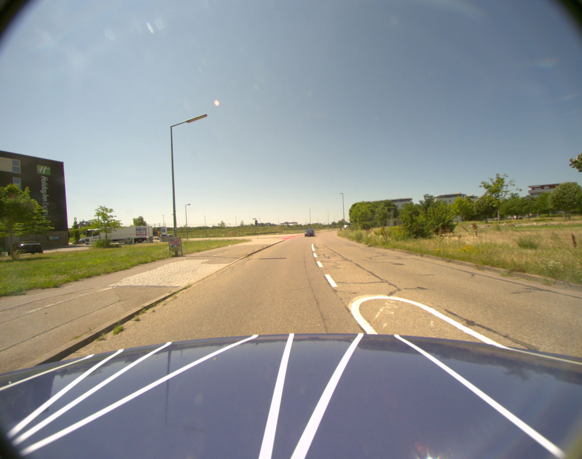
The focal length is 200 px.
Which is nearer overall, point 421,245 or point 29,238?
point 421,245

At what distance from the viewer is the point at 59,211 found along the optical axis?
38.4 m

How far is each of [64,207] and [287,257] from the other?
51.3 meters

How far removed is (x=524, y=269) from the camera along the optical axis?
6038 mm

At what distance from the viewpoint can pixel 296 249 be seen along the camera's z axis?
16.9 meters

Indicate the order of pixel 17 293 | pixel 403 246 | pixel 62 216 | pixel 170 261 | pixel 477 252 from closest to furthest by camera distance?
pixel 17 293 < pixel 477 252 < pixel 170 261 < pixel 403 246 < pixel 62 216

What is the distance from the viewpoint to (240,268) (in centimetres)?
923

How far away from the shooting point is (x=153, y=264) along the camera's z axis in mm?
10746

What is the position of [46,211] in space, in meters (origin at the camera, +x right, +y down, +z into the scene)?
(-38.20, -3.18, 31.76)

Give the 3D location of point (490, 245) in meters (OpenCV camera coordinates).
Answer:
(9.93, 0.67, 10.26)

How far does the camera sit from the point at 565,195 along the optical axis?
129 ft

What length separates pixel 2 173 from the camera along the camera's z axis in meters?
33.0

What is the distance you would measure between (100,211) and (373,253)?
114ft

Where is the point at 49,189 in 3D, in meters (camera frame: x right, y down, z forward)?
(-44.35, -7.79, 37.40)

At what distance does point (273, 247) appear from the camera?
1870cm

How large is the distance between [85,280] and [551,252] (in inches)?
681

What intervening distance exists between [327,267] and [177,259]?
29.3 feet

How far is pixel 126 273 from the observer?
8601mm

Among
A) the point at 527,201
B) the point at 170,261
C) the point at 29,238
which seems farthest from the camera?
the point at 527,201

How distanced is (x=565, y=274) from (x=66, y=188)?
61708 mm

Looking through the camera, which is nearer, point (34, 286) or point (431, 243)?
point (34, 286)

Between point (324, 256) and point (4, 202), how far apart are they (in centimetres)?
2400

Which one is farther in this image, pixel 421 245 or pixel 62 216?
pixel 62 216
